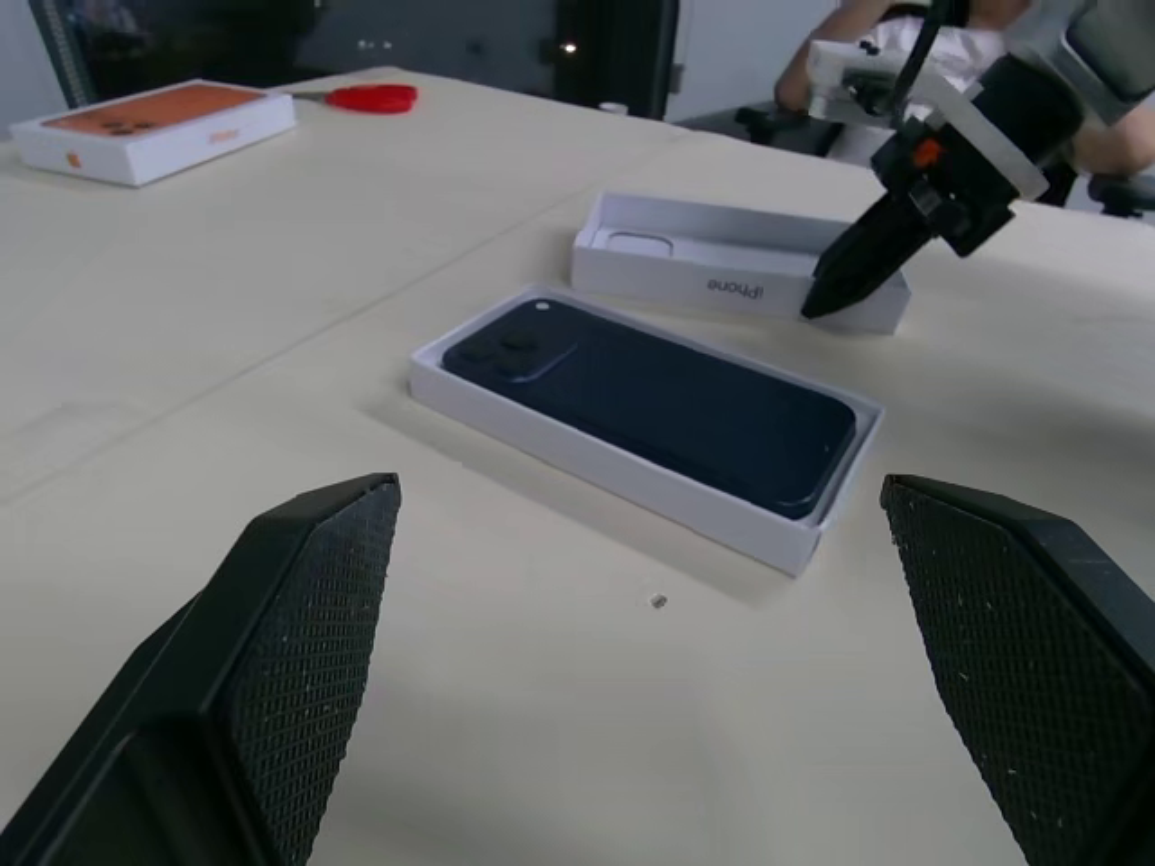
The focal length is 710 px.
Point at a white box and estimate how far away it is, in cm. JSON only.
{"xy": [524, 426], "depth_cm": 26.9}
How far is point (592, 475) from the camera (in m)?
0.26
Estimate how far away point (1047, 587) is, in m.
0.07
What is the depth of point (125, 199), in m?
0.47
